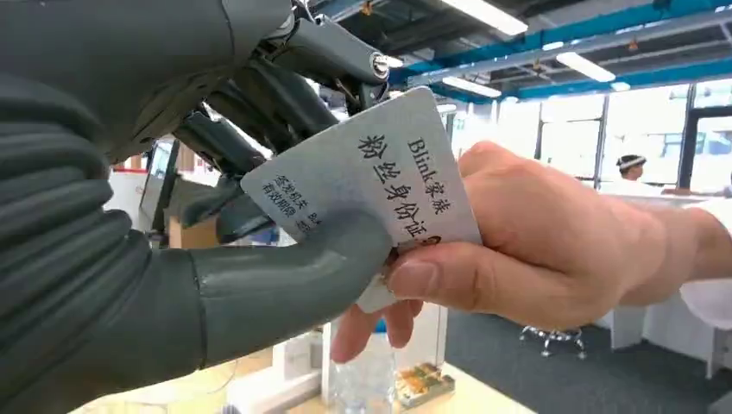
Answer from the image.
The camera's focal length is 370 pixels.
What is the distance between the camera and the surface at 432,312 (cm)? Tell me briefly.
49.5 centimeters, roughly.
